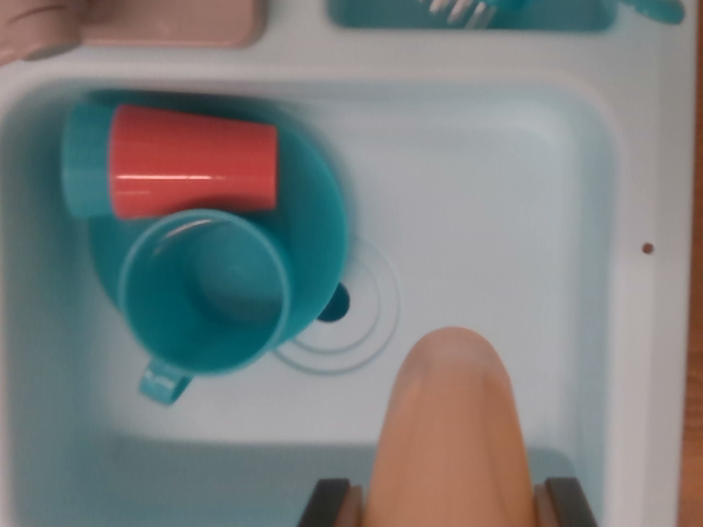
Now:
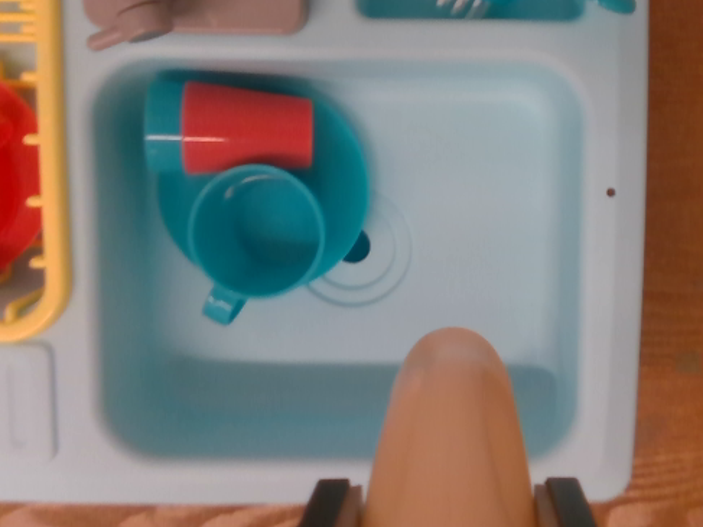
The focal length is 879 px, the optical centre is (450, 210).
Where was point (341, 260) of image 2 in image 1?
[315, 319]
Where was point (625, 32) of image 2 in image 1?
[669, 46]
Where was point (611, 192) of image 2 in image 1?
[648, 248]
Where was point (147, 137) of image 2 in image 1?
[67, 175]
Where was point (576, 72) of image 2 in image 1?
[606, 97]
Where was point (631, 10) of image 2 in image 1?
[679, 19]
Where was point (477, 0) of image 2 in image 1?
[480, 5]
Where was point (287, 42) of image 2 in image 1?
[240, 58]
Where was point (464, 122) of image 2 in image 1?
[463, 152]
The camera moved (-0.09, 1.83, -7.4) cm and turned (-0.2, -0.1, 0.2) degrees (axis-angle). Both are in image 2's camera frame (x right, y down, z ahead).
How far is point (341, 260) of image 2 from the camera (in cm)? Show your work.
Match in image 1: (315, 319)
Lens distortion: small
With the camera's turn undone = (315, 319) rotated by (0.2, 0.1, -0.2) degrees = (317, 316)
Shift in y = 316 - 260 = 56 px
Pixels from centre = 316 - 210 = 106 px
Depth = (focal length · move down - pixels from centre · move ahead) / shift = (879 · 1.83 - 106 · (-7.4)) / 56 = (1608.57 - (-784.4)) / 56 = 2392.97 / 56 = 42.7 cm
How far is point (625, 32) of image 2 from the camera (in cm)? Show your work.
Match in image 1: (669, 46)
Lens distortion: small
With the camera's turn undone = (669, 46) rotated by (0.2, 0.1, -0.2) degrees = (670, 42)
Shift in x = 670 - 625 = 45 px
Pixels from centre = 670 - 450 = 220 px
Depth = (focal length · move right - pixels from centre · move ahead) / shift = (879 · (-0.09) - 220 · (-7.4)) / 45 = (-79.11 - (-1628)) / 45 = 1548.89 / 45 = 34.4 cm
